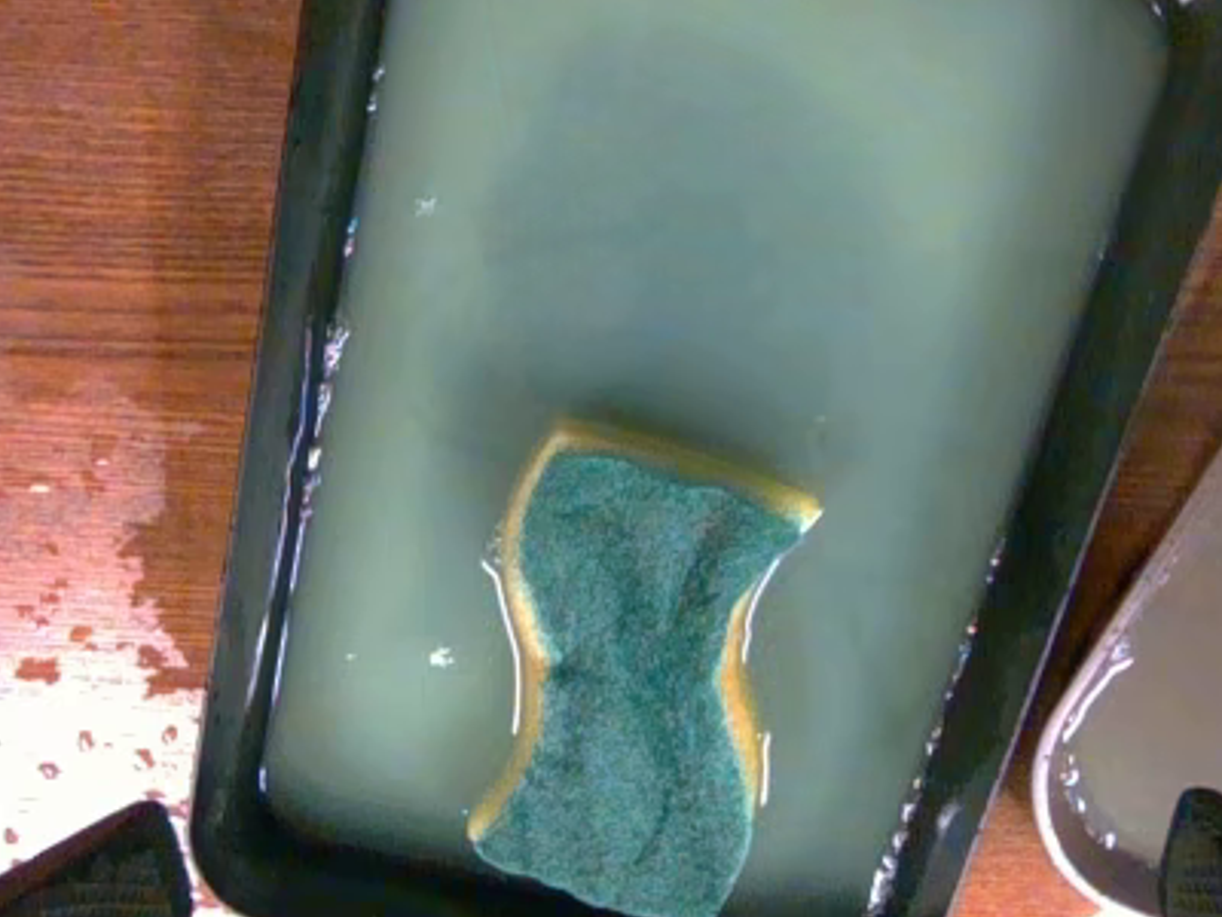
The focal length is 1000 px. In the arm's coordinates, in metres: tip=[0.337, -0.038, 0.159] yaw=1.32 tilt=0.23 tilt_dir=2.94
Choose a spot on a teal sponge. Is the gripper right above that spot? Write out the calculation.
Teal sponge: pixel (649, 530)
Where the gripper would land: (684, 508)
Gap right in the image ~ -0.008 m
Gap up in the image ~ -0.005 m
Image right, in the arm's axes = (cos(yaw), sin(yaw)) = (cos(1.32), sin(1.32)) = (0.248, 0.969)
Image up, in the arm's axes = (-sin(yaw), cos(yaw)) = (-0.969, 0.248)
Move = gap right * image right + gap up * image up = -0.008 * (0.248, 0.969) + (-0.005) * (-0.969, 0.248) = (0.003, -0.009) m
New position = tip + move = (0.337, -0.038) + (0.003, -0.009) = (0.340, -0.047) m
Distance to move = sqrt(0.003**2 + (-0.009)**2) = 0.009 m
Lined up (within 0.02 m)? 0.009 < 0.02, so yes
